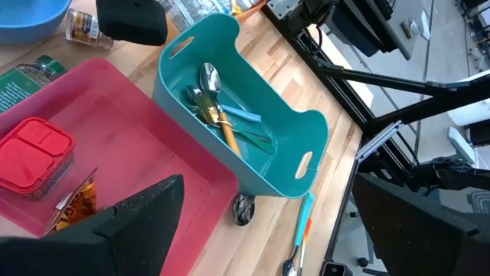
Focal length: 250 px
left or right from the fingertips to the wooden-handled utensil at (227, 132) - Left.
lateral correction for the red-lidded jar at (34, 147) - Left.
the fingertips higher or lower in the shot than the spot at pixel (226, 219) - Higher.
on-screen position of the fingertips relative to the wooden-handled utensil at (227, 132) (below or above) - Below.
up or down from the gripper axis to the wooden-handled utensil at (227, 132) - Down.
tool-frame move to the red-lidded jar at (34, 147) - 20.9 cm to the left, 2.9 cm down, 11.5 cm forward.
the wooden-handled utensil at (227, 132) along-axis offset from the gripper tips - 31.5 cm.
